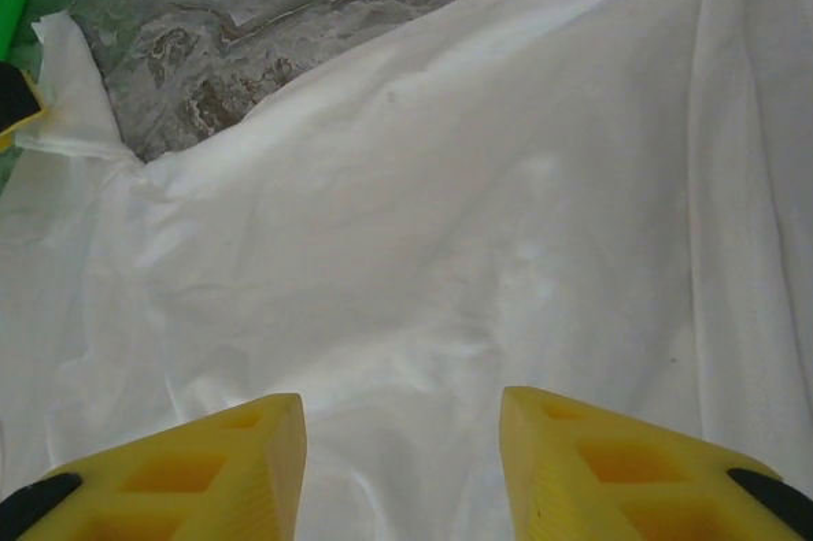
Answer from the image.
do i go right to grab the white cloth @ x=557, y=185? Yes.
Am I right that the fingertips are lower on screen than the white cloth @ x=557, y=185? Yes.
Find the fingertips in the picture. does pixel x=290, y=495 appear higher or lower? Lower.
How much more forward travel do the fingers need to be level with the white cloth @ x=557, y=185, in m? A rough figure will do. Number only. 0.14
